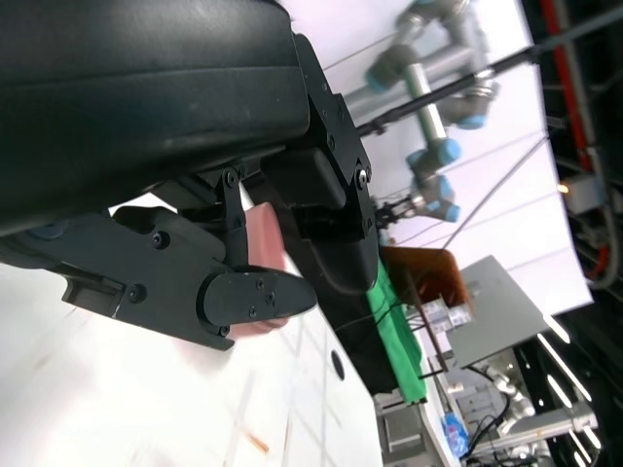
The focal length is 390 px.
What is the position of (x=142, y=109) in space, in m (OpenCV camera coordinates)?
(-0.028, -0.020, 0.061)

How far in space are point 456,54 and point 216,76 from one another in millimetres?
1886

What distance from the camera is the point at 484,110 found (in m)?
1.72

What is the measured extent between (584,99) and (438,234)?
1.56 metres

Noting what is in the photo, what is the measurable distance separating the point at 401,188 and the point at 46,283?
1.99m

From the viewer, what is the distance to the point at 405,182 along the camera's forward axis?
6.836ft

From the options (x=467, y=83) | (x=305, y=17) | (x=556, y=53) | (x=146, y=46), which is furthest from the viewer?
(x=556, y=53)

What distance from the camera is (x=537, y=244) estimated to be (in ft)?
7.45

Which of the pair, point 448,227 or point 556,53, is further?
point 556,53

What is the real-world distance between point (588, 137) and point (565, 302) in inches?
48.34

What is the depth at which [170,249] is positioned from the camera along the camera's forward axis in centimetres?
9.5

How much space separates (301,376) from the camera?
0.56 metres

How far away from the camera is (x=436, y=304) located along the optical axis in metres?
1.07

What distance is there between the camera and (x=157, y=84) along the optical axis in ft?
0.20

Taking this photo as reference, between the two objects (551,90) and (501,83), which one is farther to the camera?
(551,90)

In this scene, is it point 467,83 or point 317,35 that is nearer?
point 467,83

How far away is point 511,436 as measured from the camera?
232.2cm

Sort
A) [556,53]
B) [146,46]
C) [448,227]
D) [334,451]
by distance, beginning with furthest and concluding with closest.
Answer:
[556,53] → [448,227] → [334,451] → [146,46]

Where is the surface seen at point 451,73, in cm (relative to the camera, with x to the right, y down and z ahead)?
(61.8, -73.9, 176.4)

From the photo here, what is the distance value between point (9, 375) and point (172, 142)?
0.20 metres

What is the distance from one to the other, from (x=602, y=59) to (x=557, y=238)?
129.8 centimetres

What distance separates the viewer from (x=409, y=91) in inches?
54.73

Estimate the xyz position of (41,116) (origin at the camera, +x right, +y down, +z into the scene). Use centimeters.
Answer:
(-3.7, -1.6, 5.2)
